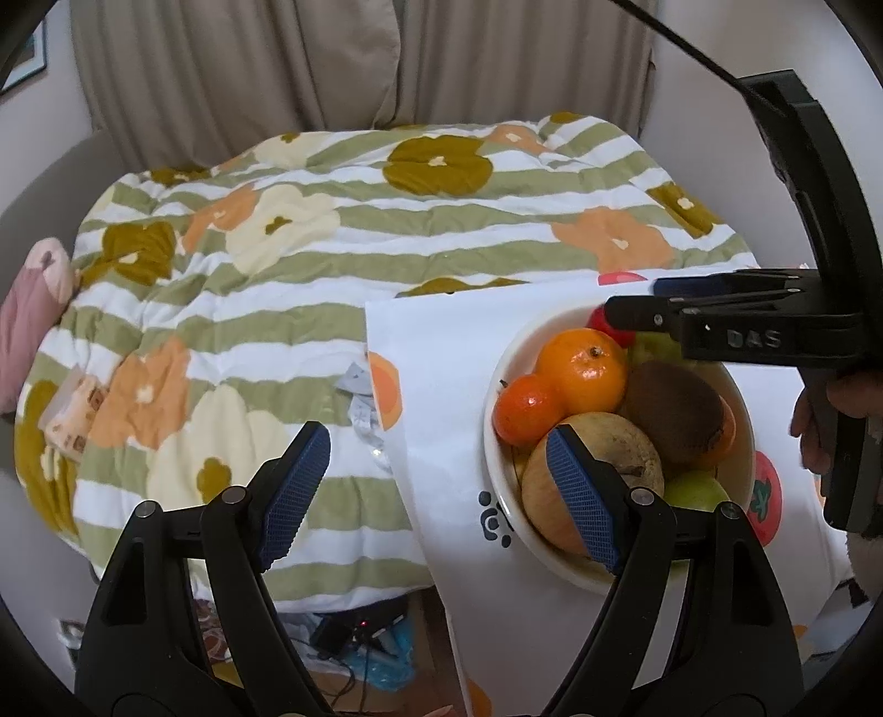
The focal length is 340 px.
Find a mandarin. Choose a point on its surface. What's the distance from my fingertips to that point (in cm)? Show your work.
Where the fingertips would meet: pixel (438, 426), depth ≈ 13.1 cm
Mandarin: pixel (525, 408), depth ≈ 15.2 cm
Ahead = object depth − fingertip depth = 15.2 − 13.1 = 2.1 cm
Right of the fingertips ≈ 4.0 cm
Down from the fingertips ≈ -0.2 cm
Distance = √(ahead² + right² + down²) = √(2.1² + 4.0² + (-0.2)²) = 4.5 cm
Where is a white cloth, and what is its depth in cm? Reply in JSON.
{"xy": [436, 359], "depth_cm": 23.9}
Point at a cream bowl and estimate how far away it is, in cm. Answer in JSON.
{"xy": [489, 436], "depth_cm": 17.0}
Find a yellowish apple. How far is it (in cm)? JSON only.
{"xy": [629, 453], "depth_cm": 13.0}
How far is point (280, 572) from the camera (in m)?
0.346
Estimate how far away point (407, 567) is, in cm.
38.2
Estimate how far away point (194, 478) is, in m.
0.341
